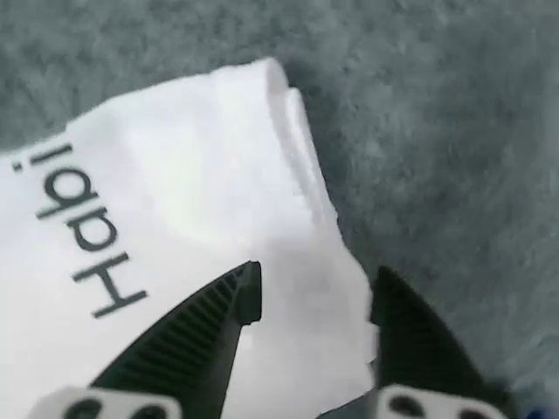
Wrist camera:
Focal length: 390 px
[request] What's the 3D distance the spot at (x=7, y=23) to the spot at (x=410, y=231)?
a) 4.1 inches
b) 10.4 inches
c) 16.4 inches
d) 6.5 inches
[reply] d
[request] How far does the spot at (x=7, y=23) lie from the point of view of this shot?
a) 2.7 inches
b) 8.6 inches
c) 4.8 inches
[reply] c
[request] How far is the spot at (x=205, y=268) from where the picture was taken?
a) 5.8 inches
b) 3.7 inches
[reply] a
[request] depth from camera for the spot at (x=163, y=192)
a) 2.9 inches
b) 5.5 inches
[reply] b
